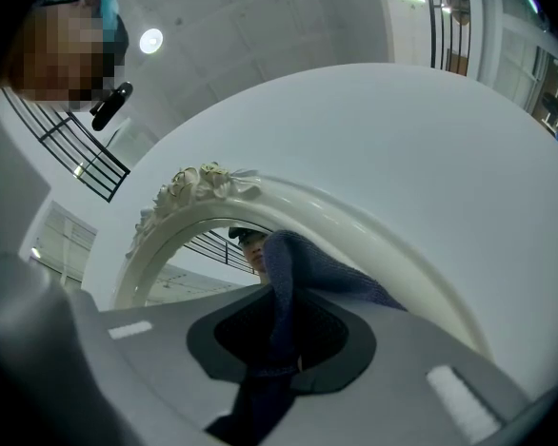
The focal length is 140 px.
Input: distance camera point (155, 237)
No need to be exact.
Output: around 21 centimeters
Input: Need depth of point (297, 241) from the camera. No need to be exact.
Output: around 11 centimeters
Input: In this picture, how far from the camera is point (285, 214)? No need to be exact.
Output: around 12 centimeters
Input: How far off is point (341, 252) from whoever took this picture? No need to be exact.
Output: around 9 centimeters
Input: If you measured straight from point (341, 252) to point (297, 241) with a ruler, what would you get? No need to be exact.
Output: around 3 centimeters
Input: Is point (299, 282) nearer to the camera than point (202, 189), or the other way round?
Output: point (299, 282)
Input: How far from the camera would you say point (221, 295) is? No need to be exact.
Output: around 8 centimeters
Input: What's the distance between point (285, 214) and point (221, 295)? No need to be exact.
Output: around 7 centimeters
